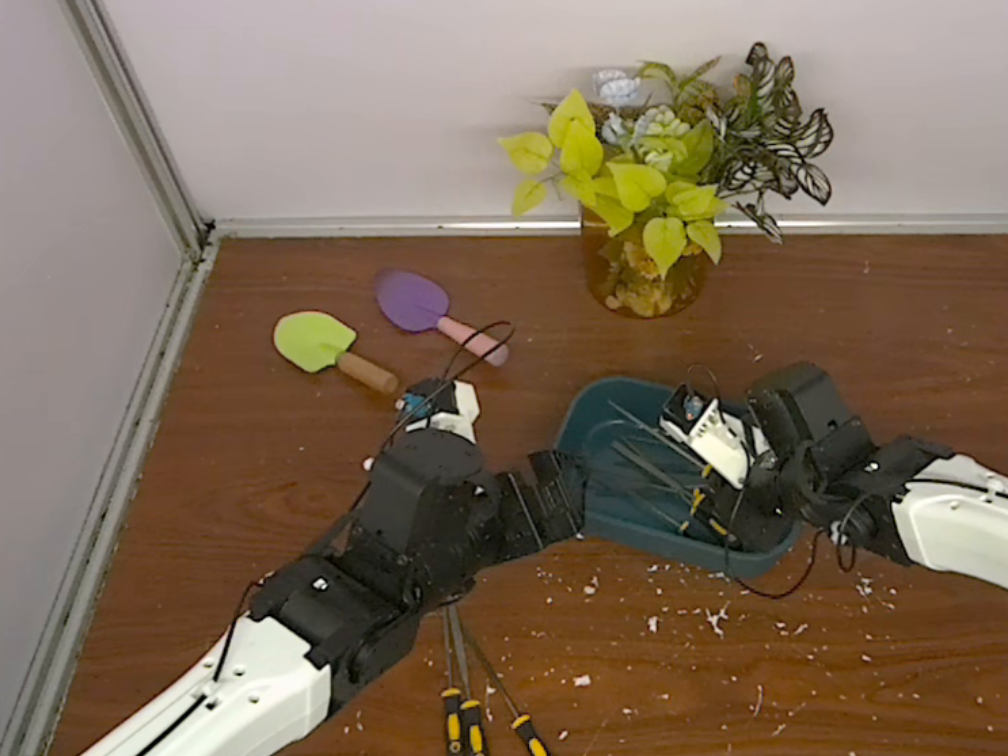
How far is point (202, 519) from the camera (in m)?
0.99
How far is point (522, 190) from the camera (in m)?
0.98
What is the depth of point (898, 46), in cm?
106.4
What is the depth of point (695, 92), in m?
1.07
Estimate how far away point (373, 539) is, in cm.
61.5
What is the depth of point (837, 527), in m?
0.67
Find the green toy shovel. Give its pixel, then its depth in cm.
(318, 344), 112.6 cm
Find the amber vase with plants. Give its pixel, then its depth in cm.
(660, 155), 103.8 cm
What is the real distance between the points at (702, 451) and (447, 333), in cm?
41.3
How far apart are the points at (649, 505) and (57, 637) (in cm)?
59.4
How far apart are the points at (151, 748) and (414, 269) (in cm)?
75.3
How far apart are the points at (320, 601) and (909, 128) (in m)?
0.87
